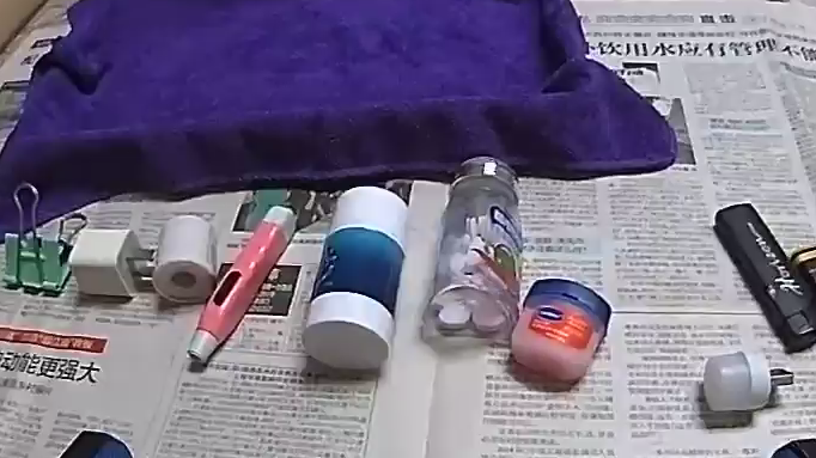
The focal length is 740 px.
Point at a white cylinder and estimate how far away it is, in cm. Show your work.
Location: (186, 249)
Edges: (184, 214), (184, 303)
Apparent size = 303 − 214 = 89 px
True size ≈ 4.1 cm
Depth = focal length × true size ÷ apparent size = 740 × 4.1 ÷ 89 = 34.1 cm
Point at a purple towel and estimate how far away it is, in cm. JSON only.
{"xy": [318, 65], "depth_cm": 45.2}
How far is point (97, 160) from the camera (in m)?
0.375
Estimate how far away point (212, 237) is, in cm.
33.6
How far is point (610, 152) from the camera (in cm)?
37.4
